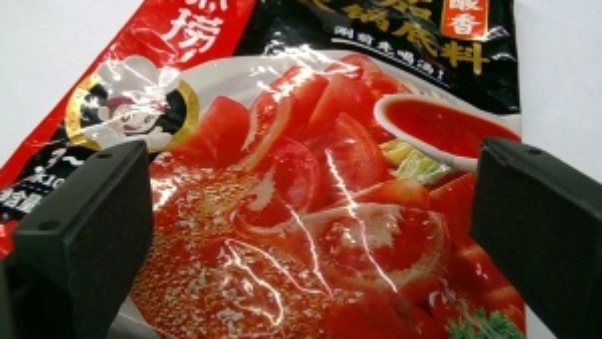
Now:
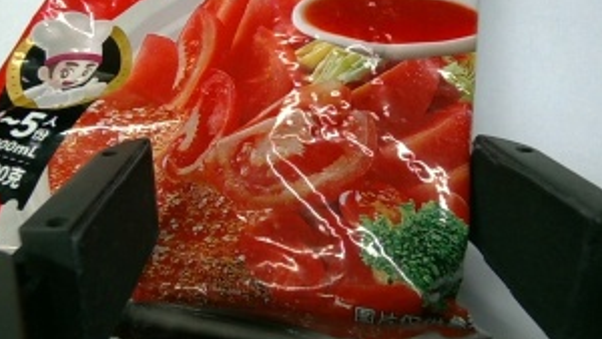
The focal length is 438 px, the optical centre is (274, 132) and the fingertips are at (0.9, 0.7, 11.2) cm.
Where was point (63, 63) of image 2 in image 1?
[124, 105]
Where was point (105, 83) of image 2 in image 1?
[169, 134]
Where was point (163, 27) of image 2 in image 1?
[235, 91]
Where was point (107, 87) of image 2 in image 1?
[172, 138]
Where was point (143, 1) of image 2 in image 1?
[213, 62]
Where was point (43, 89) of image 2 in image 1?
[103, 129]
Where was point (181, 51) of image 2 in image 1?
[254, 117]
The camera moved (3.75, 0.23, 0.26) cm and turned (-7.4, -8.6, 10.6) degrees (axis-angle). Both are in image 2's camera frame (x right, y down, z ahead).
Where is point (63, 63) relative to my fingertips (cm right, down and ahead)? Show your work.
In image 1: (124, 105)
Lens distortion: small
Corrected for the turn = (124, 105) rotated by (7.4, 8.6, -10.6) degrees = (185, 71)
Shift in x = 185 - 63 = 122 px
Pixels from centre = 185 - 274 = -89 px
Depth = (focal length * move right - pixels from centre * move ahead) / shift = (438 * 3.75 - (-89) * 0.26) / 122 = (1642.5 - (-23.14)) / 122 = 1665.64 / 122 = 13.7 cm
Right of the camera = (x - centre x) * depth / focal length = (63 - 274) * 13.7 / 438 = -6.6 cm
Down from the camera = (y - centre y) * depth / focal length = (63 - 132) * 13.7 / 438 = -2.2 cm
From the fingertips = (right, down, depth) - fingertips = (-6.6, -2.2, 13.7) - (0.9, 0.7, 11.2) = (-7.5, -2.9, 2.5) cm
Between the fingers? no
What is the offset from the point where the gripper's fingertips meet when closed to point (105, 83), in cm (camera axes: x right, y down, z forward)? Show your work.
In image 1: (169, 134)
Lens distortion: small
Corrected for the turn = (169, 134) rotated by (7.4, 8.6, -10.6) degrees = (233, 91)
Shift in x = 233 - 105 = 128 px
Pixels from centre = 233 - 274 = -41 px
Depth = (focal length * move right - pixels from centre * move ahead) / shift = (438 * 3.75 - (-41) * 0.26) / 128 = (1642.5 - (-10.66)) / 128 = 1653.16 / 128 = 12.9 cm
Right of the camera = (x - centre x) * depth / focal length = (105 - 274) * 12.9 / 438 = -5.0 cm
Down from the camera = (y - centre y) * depth / focal length = (83 - 132) * 12.9 / 438 = -1.4 cm
From the fingertips = (right, down, depth) - fingertips = (-5.0, -1.4, 12.9) - (0.9, 0.7, 11.2) = (-5.9, -2.1, 1.7) cm
Between the fingers? no
